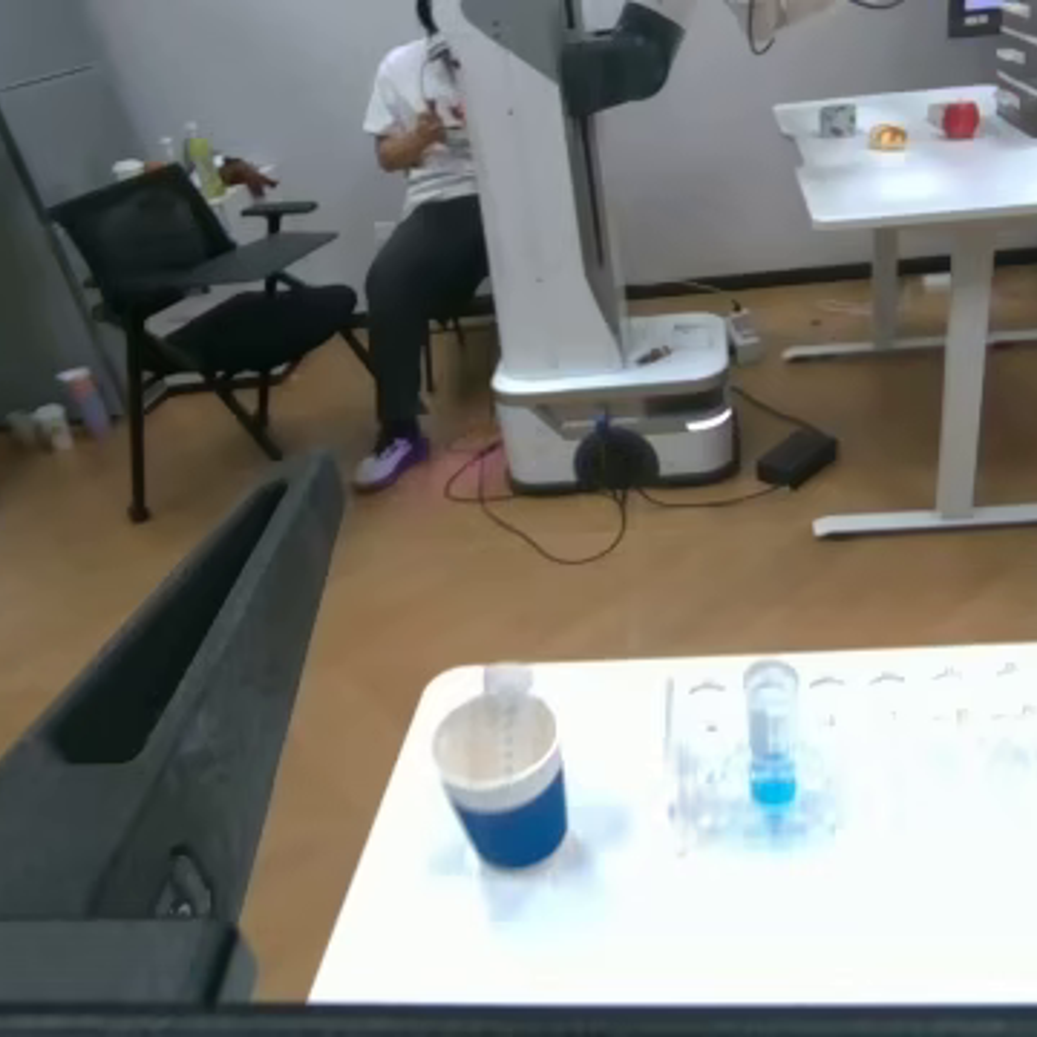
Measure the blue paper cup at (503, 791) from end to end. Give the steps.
Physical size: about 10.4 cm
Opposite edges: (488, 694), (515, 868)
Apparent size = sqrt((515 - 488)^2 + (868 - 694)^2) = 176 px
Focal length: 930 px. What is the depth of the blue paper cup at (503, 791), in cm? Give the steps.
Distance from the camera = focal length * physical size / apparent size = 930 * 10.4 / 176 = 55.0 cm
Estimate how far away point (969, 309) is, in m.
1.743
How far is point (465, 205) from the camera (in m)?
2.540
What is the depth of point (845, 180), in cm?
179.5
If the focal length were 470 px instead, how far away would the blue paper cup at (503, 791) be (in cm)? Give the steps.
Distance from the camera = focal length * physical size / apparent size = 470 * 10.4 / 176 = 27.8 cm
